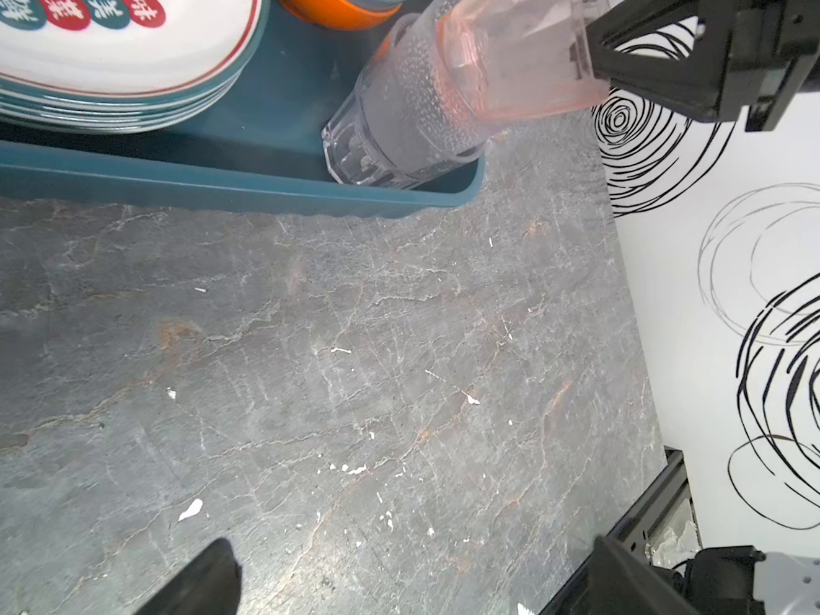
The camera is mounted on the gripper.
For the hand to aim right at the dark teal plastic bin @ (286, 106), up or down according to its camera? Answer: Up.
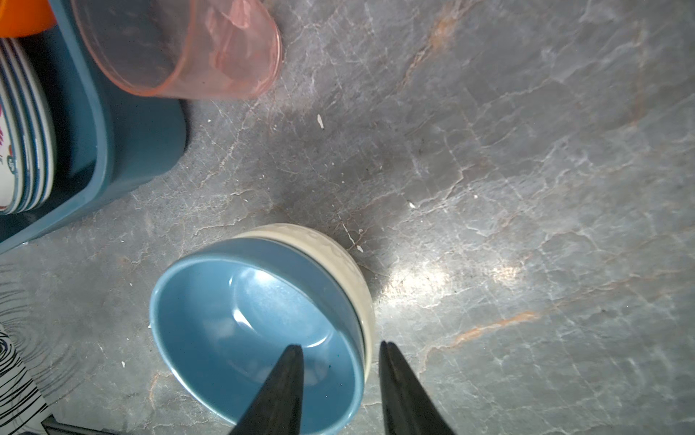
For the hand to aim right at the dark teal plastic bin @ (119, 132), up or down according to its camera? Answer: Up.
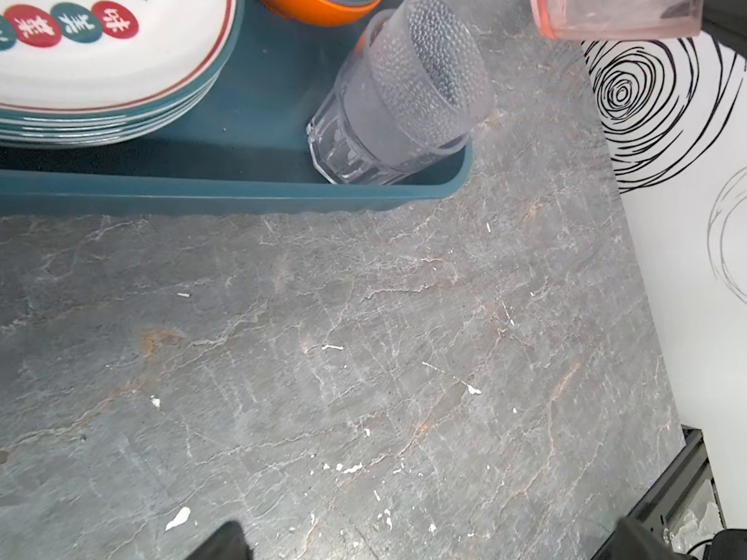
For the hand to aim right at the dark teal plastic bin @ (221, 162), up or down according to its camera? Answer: Up.
